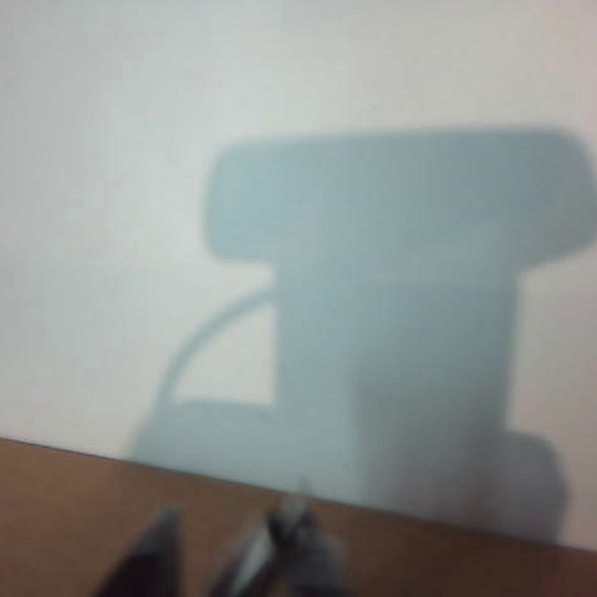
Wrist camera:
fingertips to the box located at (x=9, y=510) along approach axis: 1.5 inches
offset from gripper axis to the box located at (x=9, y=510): 2.6 inches left and 1.7 inches down
